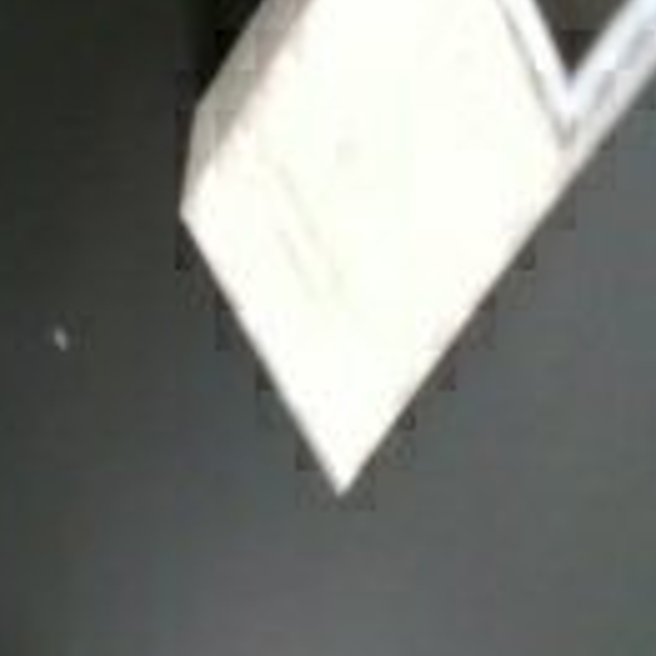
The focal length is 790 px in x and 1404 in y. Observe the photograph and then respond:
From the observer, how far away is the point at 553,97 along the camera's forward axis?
97 mm

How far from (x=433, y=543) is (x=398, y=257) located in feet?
0.17

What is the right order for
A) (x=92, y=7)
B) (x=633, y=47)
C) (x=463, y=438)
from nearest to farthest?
(x=633, y=47)
(x=92, y=7)
(x=463, y=438)

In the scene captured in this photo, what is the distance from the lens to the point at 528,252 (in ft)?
0.44

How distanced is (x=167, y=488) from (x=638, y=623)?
88mm

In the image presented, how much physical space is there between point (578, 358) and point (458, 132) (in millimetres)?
53

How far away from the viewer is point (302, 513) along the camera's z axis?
5.53 inches

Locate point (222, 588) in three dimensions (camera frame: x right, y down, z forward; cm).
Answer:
(-1.9, 2.7, 14.2)

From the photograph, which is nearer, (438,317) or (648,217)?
(438,317)

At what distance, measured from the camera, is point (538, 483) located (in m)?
0.14

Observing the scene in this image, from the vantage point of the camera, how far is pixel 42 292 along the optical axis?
0.13 meters

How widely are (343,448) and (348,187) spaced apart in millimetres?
20

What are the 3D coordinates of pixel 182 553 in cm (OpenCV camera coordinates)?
(-2.6, 2.3, 14.0)

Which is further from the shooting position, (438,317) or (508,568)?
(508,568)

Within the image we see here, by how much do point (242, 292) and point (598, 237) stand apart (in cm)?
6.6

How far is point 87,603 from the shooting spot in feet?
0.46

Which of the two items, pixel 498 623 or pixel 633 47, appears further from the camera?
pixel 498 623

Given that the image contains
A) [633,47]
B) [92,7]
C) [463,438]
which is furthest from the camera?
[463,438]

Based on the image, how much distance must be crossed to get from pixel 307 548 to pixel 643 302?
0.06 m

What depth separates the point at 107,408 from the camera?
13.3cm

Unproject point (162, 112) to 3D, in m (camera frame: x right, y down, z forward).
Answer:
(-0.026, -0.019, 0.124)

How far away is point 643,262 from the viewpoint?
0.14 metres

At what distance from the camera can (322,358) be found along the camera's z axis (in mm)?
101
